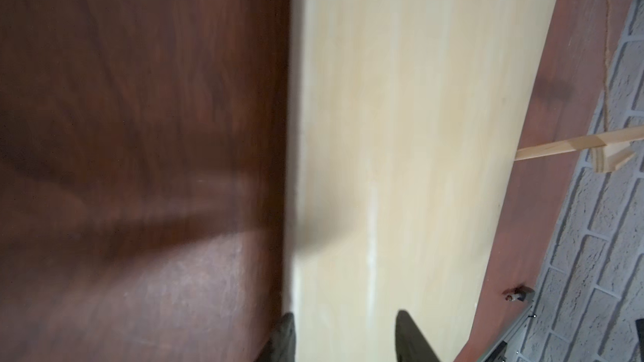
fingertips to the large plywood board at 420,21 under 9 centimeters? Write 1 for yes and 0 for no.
0

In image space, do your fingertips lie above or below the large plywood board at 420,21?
below

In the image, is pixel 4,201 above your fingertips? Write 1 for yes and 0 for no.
1

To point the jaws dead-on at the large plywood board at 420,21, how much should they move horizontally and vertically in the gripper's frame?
right: 3.5 centimeters, up: 9.4 centimeters

